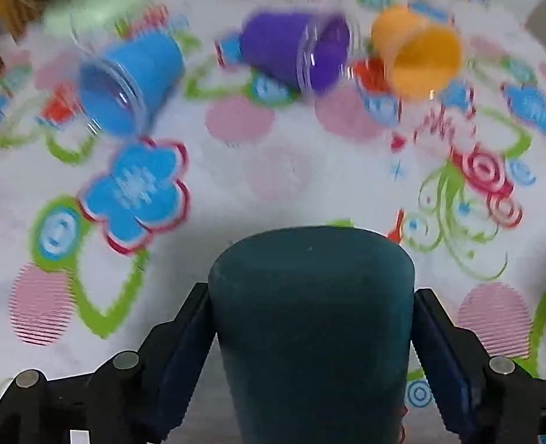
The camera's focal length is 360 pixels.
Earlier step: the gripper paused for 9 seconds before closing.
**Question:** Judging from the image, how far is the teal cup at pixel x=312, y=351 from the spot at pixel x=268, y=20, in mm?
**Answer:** 249 mm

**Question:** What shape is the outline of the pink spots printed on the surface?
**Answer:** Round

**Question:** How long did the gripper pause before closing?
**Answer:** 9 seconds

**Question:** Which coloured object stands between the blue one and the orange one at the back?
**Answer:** The purple cup

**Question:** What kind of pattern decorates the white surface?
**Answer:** It has colourful flowers, swirls and round spots.

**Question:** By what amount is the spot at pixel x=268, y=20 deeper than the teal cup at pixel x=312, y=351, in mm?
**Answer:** 159 mm

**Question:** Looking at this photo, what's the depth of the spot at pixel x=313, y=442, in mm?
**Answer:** 96 mm

